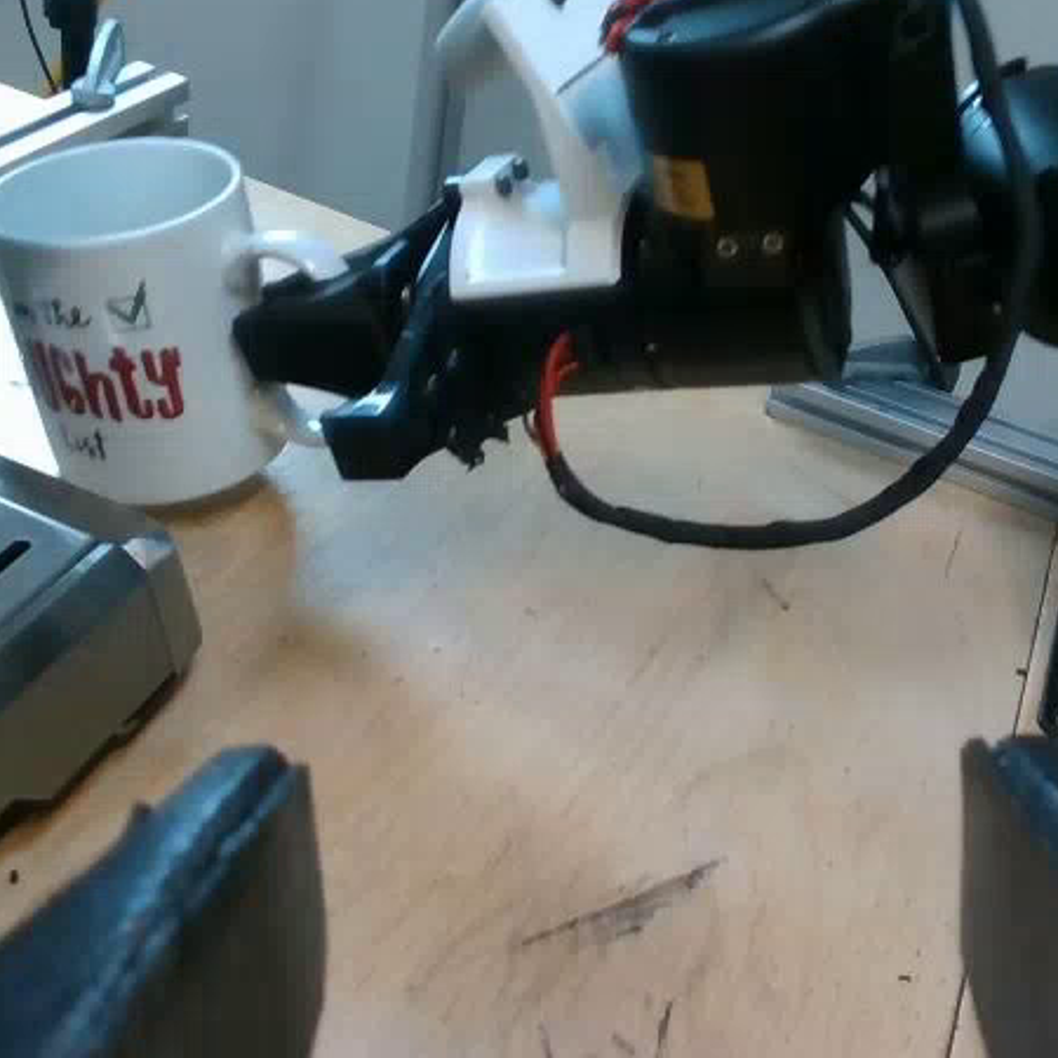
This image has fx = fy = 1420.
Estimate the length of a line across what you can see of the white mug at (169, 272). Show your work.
Physical size: about 12.1 cm
Edges: (125, 140), (239, 481)
Apparent size = sqrt((239 - 125)^2 + (481 - 140)^2) = 360 px
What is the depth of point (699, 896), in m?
0.41
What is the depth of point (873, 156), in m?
0.33
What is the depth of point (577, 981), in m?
0.38
